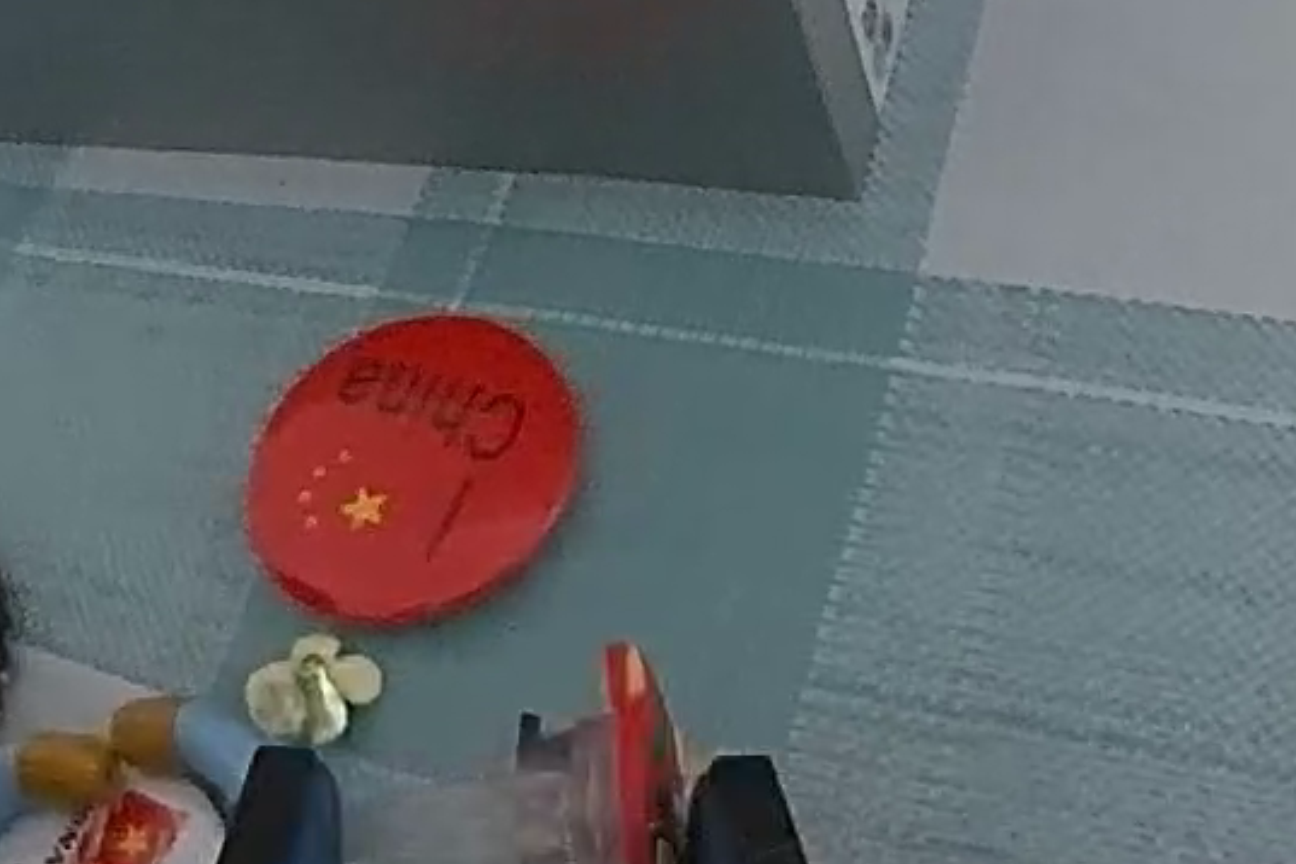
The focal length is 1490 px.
Input: Does hugging the right side of the frame give more or less clearance from the red round badge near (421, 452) than hugging the left side?
Output: more
Input: Suppose a toy car drives from the red round badge straight to the photo's right side. Does it have to cross the middle of the photo?
Output: yes
